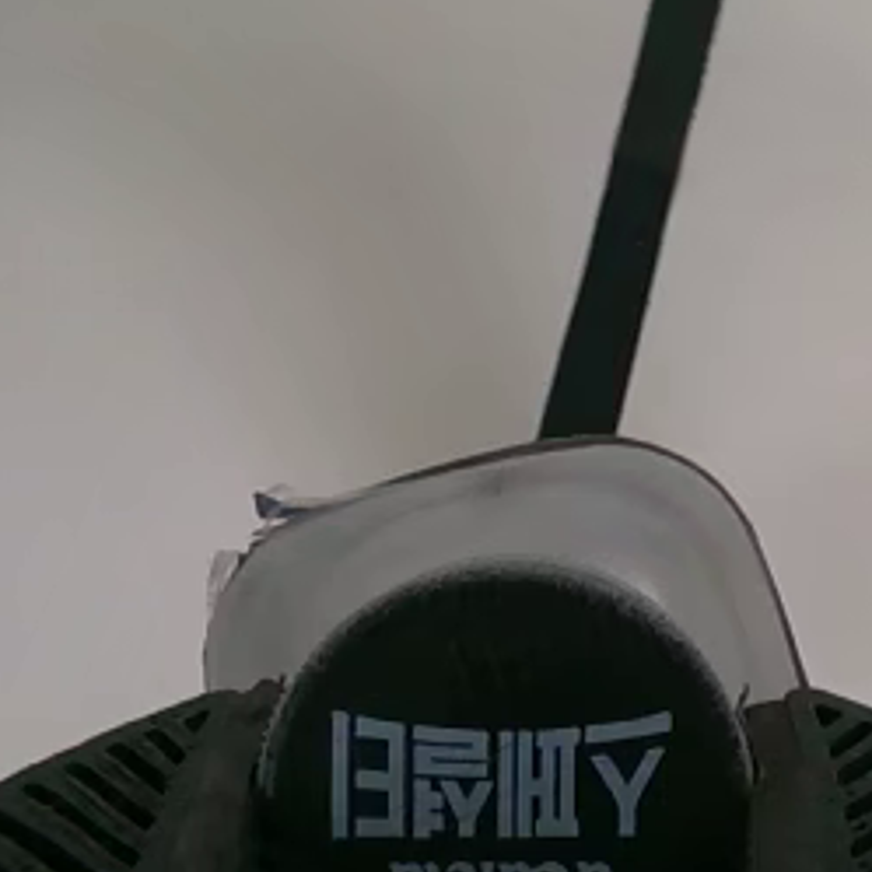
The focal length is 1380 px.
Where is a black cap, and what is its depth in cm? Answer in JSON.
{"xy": [509, 751], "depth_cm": 10.4}
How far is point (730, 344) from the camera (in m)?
0.37
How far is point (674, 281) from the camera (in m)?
0.36
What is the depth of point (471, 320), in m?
0.36
